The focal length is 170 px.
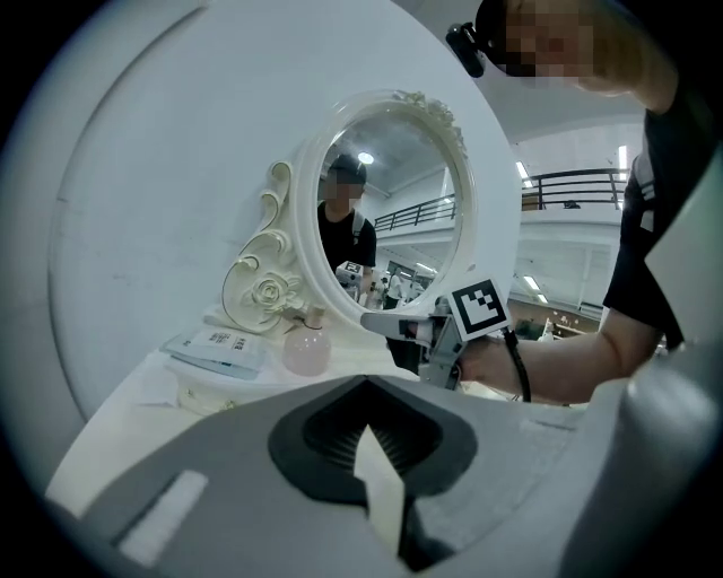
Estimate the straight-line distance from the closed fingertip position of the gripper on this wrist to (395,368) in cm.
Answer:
26.7

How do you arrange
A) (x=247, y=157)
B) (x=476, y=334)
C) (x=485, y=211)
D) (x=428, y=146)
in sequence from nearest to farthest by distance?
1. (x=476, y=334)
2. (x=247, y=157)
3. (x=428, y=146)
4. (x=485, y=211)

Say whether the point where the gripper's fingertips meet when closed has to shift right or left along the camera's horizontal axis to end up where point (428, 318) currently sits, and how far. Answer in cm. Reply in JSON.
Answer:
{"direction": "right", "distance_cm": 7.1}

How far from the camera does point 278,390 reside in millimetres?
196

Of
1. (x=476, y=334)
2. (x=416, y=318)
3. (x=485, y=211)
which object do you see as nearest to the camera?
(x=476, y=334)

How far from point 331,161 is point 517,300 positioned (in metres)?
5.433

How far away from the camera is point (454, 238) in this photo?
50.6cm

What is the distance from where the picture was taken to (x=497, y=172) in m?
0.560

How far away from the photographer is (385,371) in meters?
0.319

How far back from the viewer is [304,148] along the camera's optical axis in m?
0.254

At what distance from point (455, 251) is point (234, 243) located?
0.582 meters

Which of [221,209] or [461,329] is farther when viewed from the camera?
[221,209]

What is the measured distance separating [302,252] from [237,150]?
0.230m

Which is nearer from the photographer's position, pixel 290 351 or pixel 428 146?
pixel 290 351

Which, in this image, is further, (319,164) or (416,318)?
(319,164)

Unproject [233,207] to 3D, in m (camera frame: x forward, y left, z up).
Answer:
(0.233, 0.222, 0.143)

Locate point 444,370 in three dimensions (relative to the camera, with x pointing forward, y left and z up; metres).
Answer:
(0.185, -0.099, -0.098)

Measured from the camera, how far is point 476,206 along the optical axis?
47.0 centimetres

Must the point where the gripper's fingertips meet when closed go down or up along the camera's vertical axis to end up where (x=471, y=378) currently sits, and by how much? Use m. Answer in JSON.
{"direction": "down", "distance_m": 0.058}

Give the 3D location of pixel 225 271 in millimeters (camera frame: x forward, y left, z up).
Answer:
(248, 238, 33)

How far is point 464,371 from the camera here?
18.1 centimetres

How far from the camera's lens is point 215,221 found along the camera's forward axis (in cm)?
22.9

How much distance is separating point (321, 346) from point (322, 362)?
2.9 centimetres

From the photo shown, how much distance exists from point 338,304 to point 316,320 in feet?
0.282

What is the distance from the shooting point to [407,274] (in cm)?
45.7

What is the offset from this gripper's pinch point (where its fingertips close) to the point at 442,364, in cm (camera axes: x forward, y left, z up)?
(7.4, -8.6, -3.5)

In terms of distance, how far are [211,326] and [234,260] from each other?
0.126 meters
